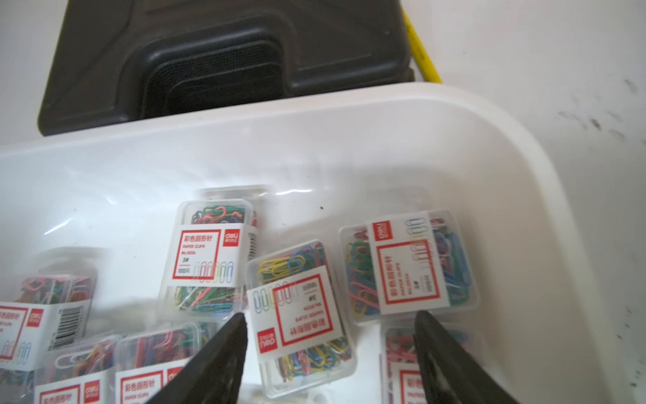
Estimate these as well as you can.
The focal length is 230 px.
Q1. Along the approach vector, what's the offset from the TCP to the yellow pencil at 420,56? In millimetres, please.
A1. It's 147 mm.

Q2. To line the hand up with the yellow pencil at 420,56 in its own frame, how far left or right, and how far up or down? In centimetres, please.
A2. Go 7.2 cm to the right and 10.1 cm up.

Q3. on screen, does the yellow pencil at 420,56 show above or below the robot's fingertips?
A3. In the photo, the yellow pencil at 420,56 is above the robot's fingertips.

